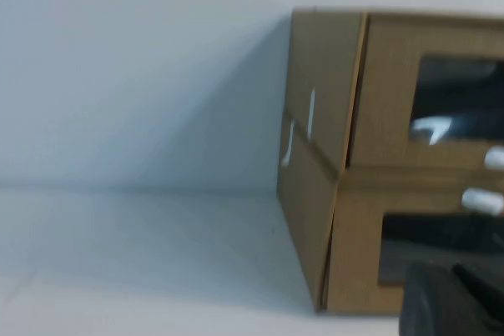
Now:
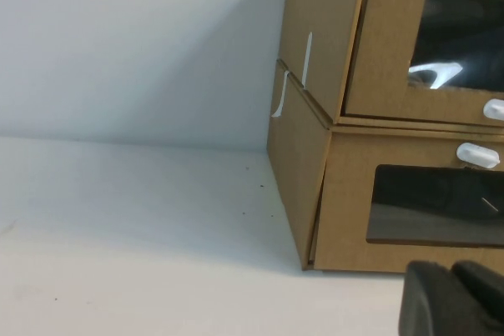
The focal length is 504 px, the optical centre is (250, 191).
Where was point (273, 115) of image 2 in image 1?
[281, 162]
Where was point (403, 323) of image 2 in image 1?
on the gripper
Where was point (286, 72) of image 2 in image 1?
[292, 123]
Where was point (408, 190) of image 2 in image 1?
[415, 236]
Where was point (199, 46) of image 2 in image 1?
[209, 97]
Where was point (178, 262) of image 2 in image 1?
[193, 311]
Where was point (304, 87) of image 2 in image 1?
[309, 140]
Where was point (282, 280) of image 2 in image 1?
[296, 327]
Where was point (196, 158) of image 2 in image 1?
[208, 204]
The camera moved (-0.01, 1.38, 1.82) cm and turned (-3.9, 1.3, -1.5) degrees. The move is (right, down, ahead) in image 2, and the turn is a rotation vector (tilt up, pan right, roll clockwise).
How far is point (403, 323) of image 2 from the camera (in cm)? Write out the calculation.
Same point in image 1: it moves with the camera, so can't triangulate
Estimated depth ≈ 11.7 cm
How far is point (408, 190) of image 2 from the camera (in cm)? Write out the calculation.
Same point in image 1: (415, 236)
Lens distortion: small
Without the rotation = (415, 236) rotated by (3.9, -1.3, 1.5) degrees = (401, 205)
Disparity in y = 205 - 190 = 15 px
Pixels from centre = 205 - 191 = 14 px
Depth = (focal length × move down - pixels from centre × move ahead) / disparity = (504 × 1.38 - 14 × 1.82) / 15 = (695.52 - 25.48) / 15 = 670.04 / 15 = 44.7 cm
